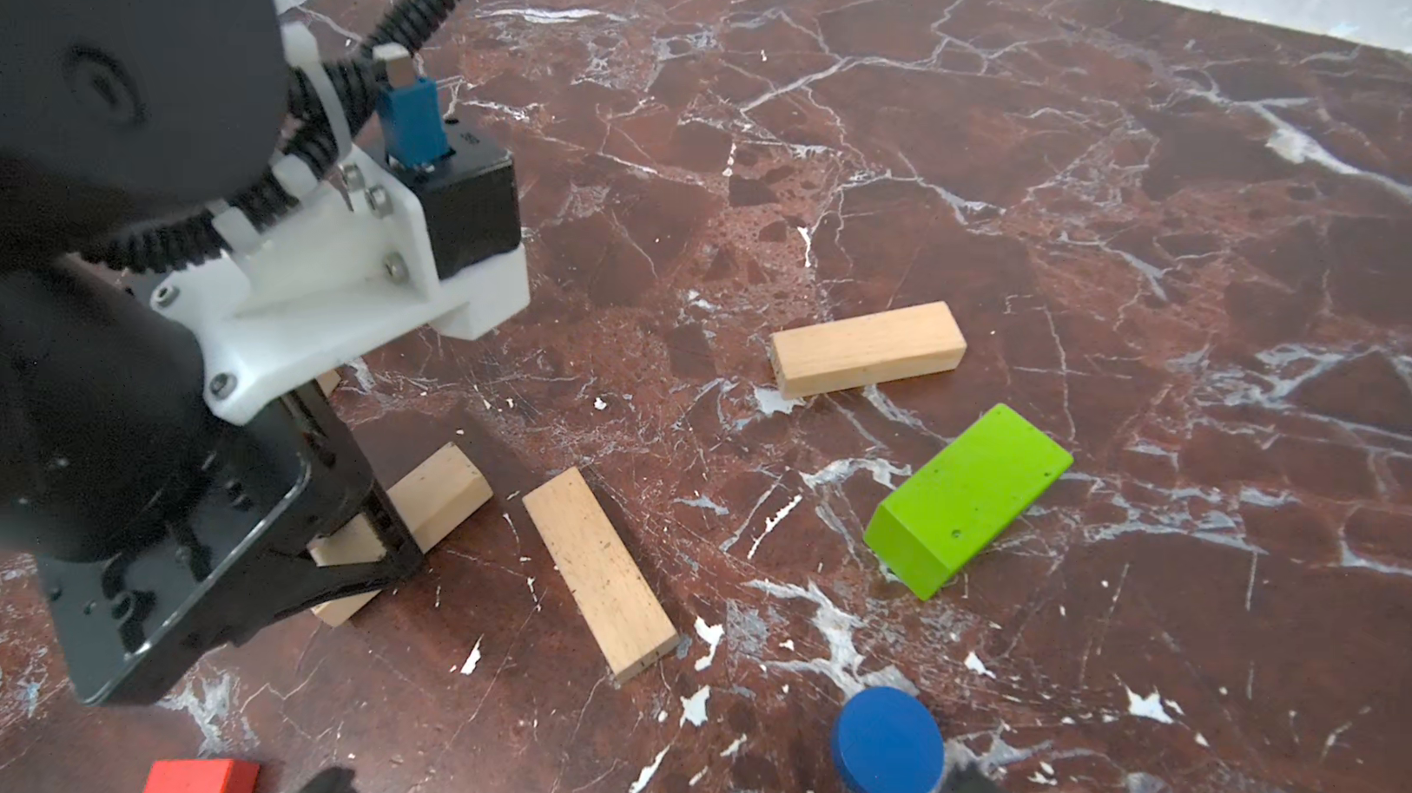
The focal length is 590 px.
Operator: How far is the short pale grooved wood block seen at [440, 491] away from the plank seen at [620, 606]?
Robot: Approx. 9 cm.
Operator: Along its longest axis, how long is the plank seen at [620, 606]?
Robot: Approx. 8 cm.
